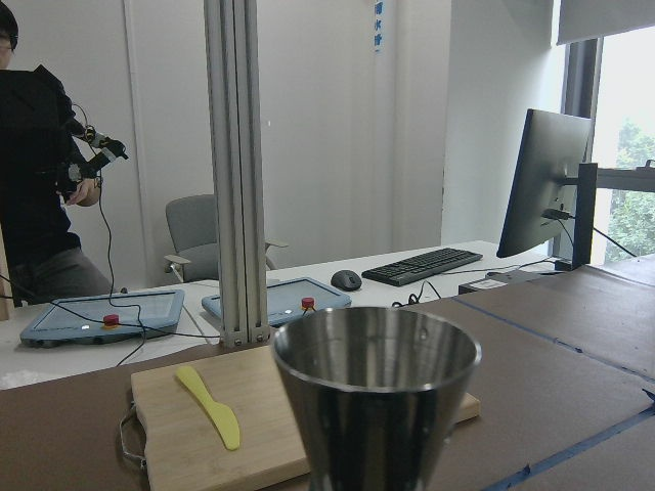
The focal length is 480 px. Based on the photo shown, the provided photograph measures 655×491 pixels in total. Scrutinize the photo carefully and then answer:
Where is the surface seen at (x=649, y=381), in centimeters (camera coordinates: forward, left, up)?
(58.0, -39.4, -16.3)

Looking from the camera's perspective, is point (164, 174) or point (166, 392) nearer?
point (166, 392)

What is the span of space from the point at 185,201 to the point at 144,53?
0.729m

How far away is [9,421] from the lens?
0.501 meters

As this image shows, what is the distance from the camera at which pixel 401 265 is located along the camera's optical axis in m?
1.454

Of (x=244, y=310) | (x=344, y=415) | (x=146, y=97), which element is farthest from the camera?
(x=146, y=97)

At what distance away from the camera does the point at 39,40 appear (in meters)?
2.068

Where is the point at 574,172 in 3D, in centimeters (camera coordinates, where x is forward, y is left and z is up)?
(124.2, -64.4, 19.8)

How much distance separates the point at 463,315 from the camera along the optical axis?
2.621ft

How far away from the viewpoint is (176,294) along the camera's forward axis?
1138 mm

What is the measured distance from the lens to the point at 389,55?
2.563 metres

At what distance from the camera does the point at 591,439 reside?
18.45 inches

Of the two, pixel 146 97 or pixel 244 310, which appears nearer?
pixel 244 310

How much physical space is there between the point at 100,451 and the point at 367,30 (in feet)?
8.803

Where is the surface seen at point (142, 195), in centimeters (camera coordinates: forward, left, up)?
(239.6, 93.3, 26.4)

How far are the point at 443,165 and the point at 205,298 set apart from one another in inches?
65.33

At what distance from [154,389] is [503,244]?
0.782m

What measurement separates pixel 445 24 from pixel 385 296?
1657 mm

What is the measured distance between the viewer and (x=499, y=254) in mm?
1042

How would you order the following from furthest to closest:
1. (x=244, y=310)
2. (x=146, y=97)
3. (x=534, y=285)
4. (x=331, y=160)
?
(x=331, y=160) > (x=146, y=97) > (x=534, y=285) > (x=244, y=310)

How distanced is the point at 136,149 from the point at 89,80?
14.33 inches

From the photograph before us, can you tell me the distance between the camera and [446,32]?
228.6 cm

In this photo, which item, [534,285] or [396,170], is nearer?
[534,285]
